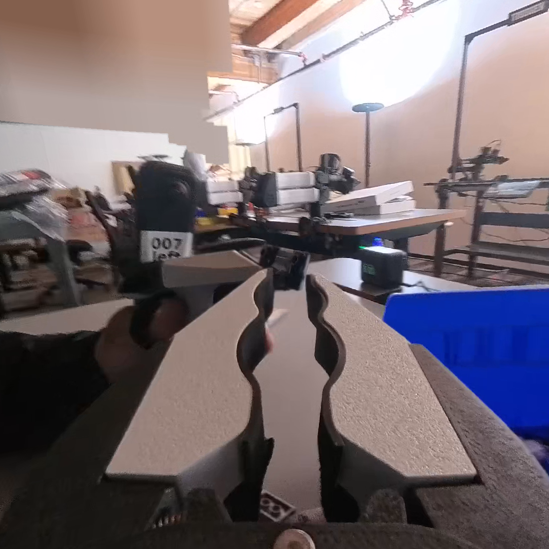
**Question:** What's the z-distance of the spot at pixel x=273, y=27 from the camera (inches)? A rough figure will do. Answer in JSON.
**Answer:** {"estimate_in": 205}

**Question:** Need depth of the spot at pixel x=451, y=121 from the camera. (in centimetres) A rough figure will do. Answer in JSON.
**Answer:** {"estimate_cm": 374}

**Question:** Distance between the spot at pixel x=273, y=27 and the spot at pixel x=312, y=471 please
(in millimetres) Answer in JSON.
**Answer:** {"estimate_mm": 6040}

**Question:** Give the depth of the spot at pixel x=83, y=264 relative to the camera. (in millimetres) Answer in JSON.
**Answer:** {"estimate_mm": 4693}

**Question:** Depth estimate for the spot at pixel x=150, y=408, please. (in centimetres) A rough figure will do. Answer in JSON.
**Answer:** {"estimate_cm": 8}

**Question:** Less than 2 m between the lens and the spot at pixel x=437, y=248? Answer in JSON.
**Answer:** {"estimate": false}

